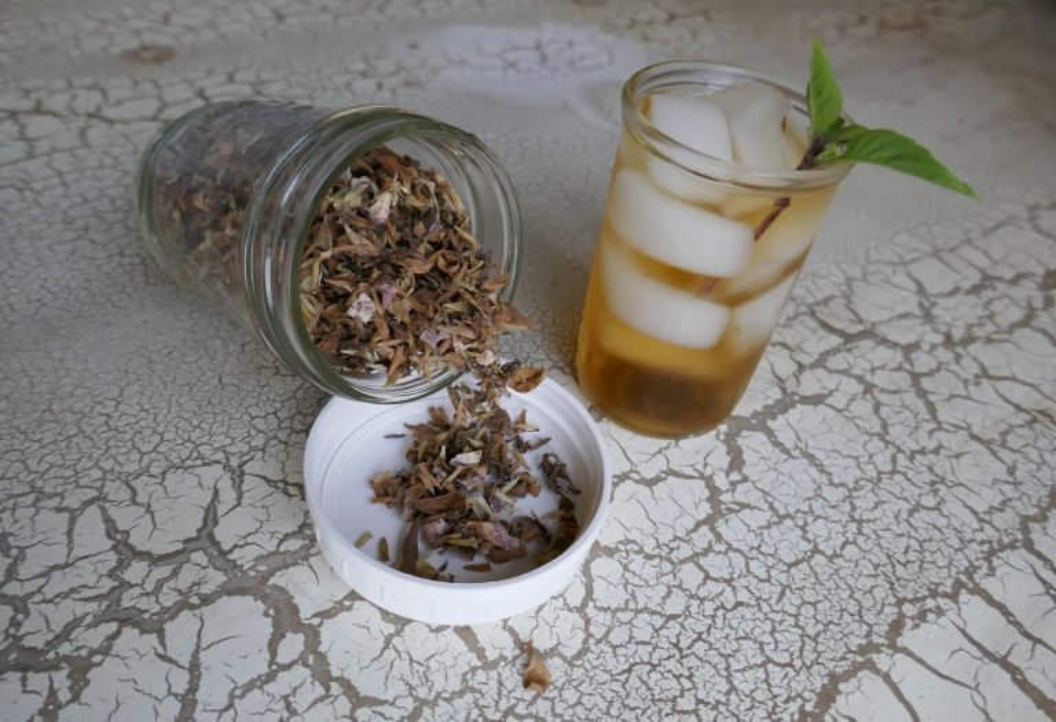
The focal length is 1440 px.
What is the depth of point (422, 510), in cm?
44.7
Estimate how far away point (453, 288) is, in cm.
44.6
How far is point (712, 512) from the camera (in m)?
0.480
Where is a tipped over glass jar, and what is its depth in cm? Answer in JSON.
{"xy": [336, 235], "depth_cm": 43.5}
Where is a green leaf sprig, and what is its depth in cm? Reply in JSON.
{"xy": [861, 136], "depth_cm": 41.2}
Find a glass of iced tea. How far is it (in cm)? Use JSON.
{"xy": [697, 244], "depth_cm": 43.8}
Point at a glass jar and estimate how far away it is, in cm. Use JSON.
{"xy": [283, 202], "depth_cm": 41.8}
